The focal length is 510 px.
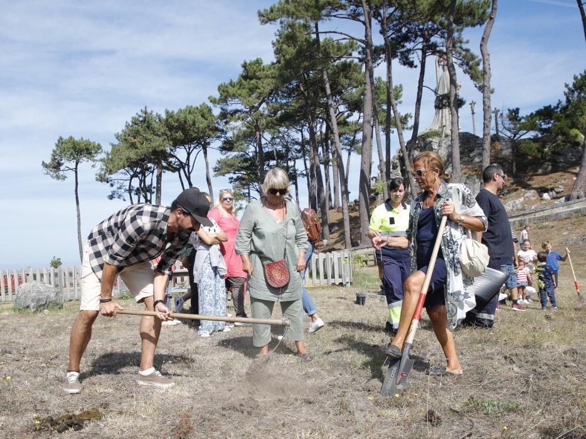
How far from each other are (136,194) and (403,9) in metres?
30.3

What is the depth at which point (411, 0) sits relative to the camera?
22391 mm

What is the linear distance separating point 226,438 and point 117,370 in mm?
2195

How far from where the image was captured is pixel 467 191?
412 cm

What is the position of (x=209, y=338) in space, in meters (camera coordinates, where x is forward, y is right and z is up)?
(6.58, -1.08, -1.53)

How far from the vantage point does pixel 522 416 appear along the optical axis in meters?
3.29

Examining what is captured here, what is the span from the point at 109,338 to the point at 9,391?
247 cm

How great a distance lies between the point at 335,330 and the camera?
664 centimetres

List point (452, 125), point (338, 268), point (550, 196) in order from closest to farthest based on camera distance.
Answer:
point (338, 268), point (452, 125), point (550, 196)

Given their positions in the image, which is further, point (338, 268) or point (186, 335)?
point (338, 268)

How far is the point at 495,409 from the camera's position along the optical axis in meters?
3.43

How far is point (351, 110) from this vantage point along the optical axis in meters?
32.1

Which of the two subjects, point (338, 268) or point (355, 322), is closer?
point (355, 322)

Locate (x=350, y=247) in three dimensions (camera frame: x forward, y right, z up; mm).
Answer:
(24109, 2707, -1317)

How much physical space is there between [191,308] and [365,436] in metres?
5.26

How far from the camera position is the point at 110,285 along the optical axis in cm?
405

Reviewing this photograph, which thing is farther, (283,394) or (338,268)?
(338,268)

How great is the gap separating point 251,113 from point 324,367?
89.2 ft

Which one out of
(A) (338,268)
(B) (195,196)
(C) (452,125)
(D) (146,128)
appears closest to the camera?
(B) (195,196)

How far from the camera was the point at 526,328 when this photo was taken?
6152mm

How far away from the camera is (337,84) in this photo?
96.4ft

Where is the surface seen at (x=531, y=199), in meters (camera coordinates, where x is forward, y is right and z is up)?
(27.12, 12.63, 1.08)

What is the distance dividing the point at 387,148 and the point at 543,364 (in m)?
25.0
